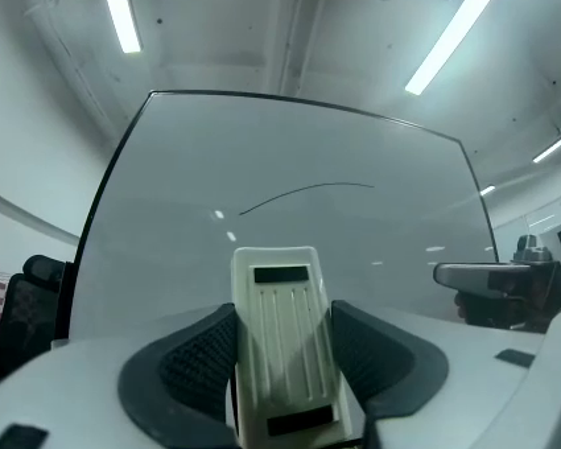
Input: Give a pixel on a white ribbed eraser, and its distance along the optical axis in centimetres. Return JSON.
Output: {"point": [283, 351], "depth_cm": 9}
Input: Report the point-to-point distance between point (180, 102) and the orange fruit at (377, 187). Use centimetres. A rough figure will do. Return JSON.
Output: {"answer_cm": null}
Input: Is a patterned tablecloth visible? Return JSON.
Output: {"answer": false}
